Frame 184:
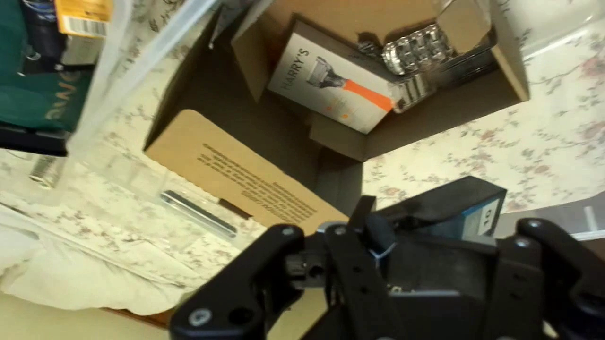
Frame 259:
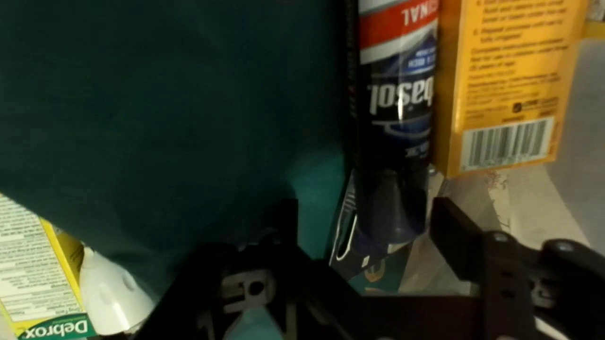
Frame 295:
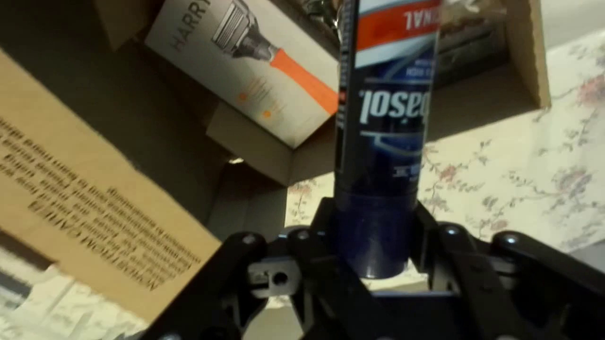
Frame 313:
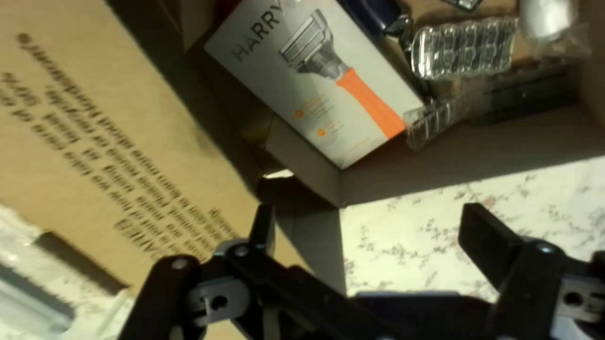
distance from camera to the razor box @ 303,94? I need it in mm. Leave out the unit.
333

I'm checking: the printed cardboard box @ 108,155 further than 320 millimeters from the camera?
no

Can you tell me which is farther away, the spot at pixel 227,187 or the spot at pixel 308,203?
spot at pixel 308,203

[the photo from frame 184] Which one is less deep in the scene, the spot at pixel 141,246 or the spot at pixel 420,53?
spot at pixel 420,53

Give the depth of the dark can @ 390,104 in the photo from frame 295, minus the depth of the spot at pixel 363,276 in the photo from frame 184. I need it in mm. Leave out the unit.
36

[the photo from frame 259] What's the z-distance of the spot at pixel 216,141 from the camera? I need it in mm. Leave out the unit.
111

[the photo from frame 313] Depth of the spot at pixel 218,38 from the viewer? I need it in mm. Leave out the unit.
304

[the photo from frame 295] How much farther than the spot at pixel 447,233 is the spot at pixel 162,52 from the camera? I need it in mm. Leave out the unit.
212

